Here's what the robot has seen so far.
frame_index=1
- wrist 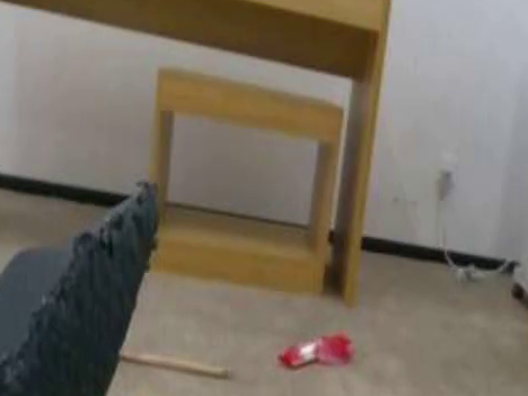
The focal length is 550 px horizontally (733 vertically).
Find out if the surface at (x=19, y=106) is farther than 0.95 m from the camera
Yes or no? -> Yes.
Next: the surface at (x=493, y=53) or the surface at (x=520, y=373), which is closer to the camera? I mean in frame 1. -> The surface at (x=520, y=373).
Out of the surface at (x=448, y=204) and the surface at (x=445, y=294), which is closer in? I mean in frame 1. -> The surface at (x=445, y=294).
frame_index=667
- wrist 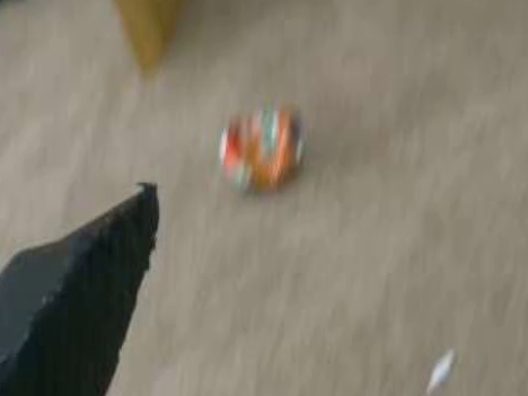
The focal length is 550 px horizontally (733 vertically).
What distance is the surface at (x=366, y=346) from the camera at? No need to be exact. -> Approx. 0.5 m.
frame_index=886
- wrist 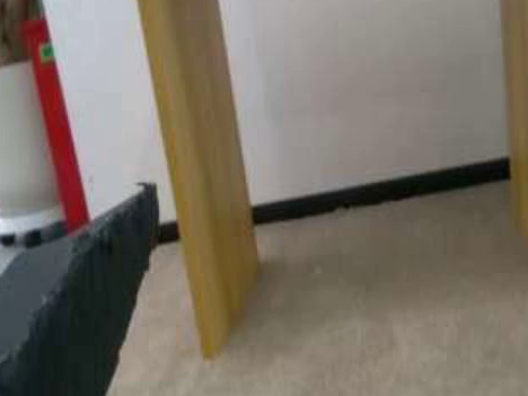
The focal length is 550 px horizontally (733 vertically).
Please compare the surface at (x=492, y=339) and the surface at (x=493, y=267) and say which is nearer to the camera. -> The surface at (x=492, y=339).
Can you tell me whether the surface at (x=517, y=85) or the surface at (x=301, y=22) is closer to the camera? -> The surface at (x=517, y=85).
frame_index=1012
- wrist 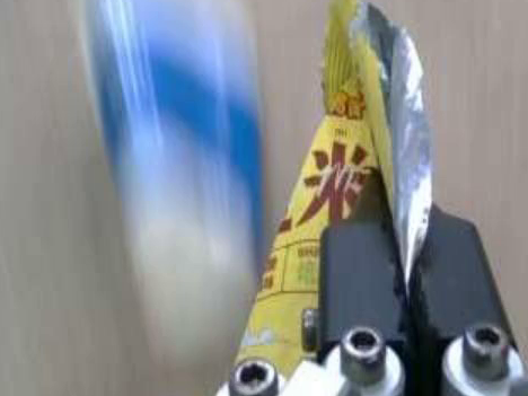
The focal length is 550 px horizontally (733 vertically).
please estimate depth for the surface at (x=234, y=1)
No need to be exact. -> Approx. 0.3 m.
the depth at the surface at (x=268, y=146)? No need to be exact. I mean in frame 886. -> Approx. 1.5 m.
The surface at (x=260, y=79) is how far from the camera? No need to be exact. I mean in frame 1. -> Approx. 2.3 m.
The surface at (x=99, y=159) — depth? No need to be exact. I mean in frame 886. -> Approx. 1.7 m.
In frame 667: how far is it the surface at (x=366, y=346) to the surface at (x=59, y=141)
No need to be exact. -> Approx. 0.6 m.
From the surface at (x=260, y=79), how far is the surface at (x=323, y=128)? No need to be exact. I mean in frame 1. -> Approx. 0.7 m.
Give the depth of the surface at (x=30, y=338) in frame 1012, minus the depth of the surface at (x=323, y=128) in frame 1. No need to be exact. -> -1.5 m.
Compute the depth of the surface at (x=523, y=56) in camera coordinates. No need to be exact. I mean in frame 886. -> Approx. 1.0 m.
